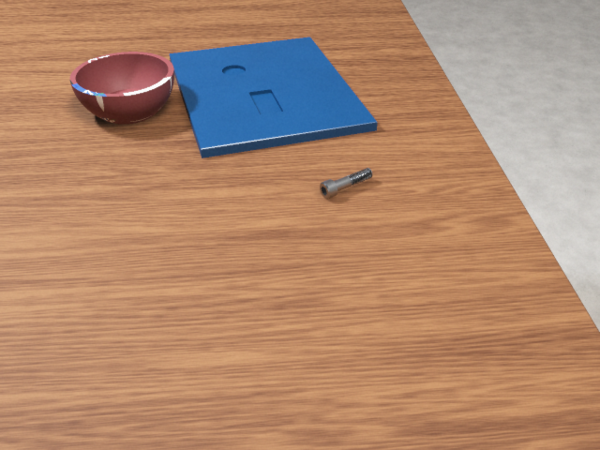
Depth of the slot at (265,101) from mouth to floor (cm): 0.3
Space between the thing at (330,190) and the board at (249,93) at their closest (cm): 5.9
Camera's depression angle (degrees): 39
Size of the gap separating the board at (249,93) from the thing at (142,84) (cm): 1.2
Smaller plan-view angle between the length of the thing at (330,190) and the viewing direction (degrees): 56
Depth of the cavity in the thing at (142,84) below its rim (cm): 2.8
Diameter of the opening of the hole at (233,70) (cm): 2.2
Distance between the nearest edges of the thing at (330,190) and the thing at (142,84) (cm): 15.9
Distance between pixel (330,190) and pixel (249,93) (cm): 15.9
